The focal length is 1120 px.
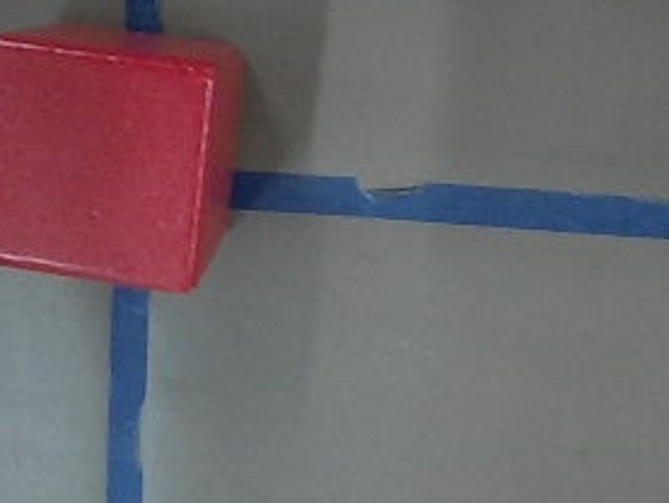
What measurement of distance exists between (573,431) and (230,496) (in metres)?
0.089

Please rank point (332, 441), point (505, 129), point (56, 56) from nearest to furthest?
point (56, 56), point (505, 129), point (332, 441)

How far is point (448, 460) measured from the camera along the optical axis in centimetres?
29.5

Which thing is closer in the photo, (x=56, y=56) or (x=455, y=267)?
(x=56, y=56)

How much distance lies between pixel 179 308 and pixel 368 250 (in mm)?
51

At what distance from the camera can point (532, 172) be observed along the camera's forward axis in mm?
275

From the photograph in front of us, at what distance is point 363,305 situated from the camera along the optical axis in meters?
0.285

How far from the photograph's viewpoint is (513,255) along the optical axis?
281 mm

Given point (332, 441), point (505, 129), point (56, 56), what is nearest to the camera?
point (56, 56)

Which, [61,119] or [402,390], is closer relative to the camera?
[61,119]

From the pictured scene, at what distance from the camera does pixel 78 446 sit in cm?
29.8

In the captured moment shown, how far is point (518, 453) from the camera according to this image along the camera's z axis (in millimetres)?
293

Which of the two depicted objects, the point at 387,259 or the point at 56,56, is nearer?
the point at 56,56

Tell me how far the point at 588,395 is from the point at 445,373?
0.115 feet

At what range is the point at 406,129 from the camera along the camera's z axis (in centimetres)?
27.4

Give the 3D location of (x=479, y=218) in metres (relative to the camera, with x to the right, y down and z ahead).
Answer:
(0.035, -0.008, 0.279)

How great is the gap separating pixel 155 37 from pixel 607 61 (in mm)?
106

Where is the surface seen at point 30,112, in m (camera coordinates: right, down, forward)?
(-0.063, -0.029, 0.227)

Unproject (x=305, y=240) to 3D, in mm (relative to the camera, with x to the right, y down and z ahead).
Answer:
(-7, -3, 282)

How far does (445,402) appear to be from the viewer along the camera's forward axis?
11.45 inches

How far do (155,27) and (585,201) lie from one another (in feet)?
0.368

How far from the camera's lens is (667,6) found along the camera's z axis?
0.265 m

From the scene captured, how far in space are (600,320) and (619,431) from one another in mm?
29
